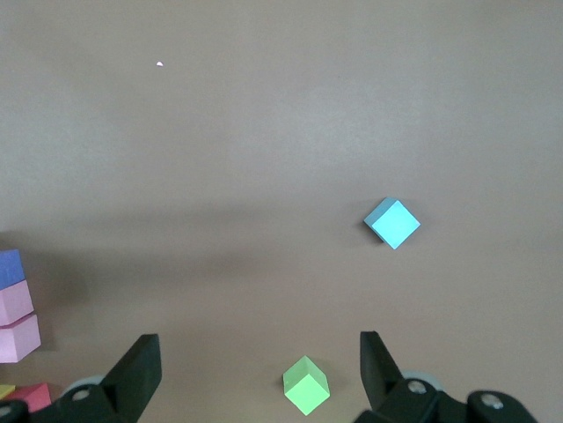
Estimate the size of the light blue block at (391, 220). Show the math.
True span ≈ 7.2 cm
Edge pixels: (377, 207), (407, 236)
Span in pixels = √((407 − 377)² + (236 − 207)²) = 42 px
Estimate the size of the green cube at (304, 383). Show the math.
True span ≈ 8.1 cm
Edge pixels: (290, 368), (321, 402)
Span in pixels = √((321 − 290)² + (402 − 368)²) = 46 px
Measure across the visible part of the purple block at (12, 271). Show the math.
True span ≈ 6.0 cm
Edge pixels: (12, 250), (12, 284)
Span in pixels = 284 − 250 = 34 px
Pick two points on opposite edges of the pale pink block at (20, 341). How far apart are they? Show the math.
True span ≈ 7.1 cm
Edge pixels: (20, 319), (20, 360)
Span in pixels = 360 − 319 = 41 px
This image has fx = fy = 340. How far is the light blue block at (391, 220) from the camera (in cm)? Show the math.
Depth = focal length × true span ÷ span in pixels = 340 × 7.2 ÷ 42 = 58.3 cm
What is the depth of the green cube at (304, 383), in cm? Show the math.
Depth = focal length × true span ÷ span in pixels = 340 × 8.1 ÷ 46 = 59.9 cm
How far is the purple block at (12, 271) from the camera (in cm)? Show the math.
Depth = focal length × true span ÷ span in pixels = 340 × 6.0 ÷ 34 = 60.0 cm
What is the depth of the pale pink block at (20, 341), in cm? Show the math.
Depth = focal length × true span ÷ span in pixels = 340 × 7.1 ÷ 41 = 58.9 cm
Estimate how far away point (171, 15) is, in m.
0.568
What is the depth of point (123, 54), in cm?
57.6
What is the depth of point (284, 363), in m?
0.661
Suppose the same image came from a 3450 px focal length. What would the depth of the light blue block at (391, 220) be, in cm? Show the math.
Depth = focal length × true span ÷ span in pixels = 3450 × 7.2 ÷ 42 = 591.4 cm
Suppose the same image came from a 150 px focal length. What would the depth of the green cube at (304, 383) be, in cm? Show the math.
Depth = focal length × true span ÷ span in pixels = 150 × 8.1 ÷ 46 = 26.4 cm
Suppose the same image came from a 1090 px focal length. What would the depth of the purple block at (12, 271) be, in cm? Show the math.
Depth = focal length × true span ÷ span in pixels = 1090 × 6.0 ÷ 34 = 192.4 cm
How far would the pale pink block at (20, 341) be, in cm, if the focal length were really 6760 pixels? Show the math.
Depth = focal length × true span ÷ span in pixels = 6760 × 7.1 ÷ 41 = 1170.6 cm
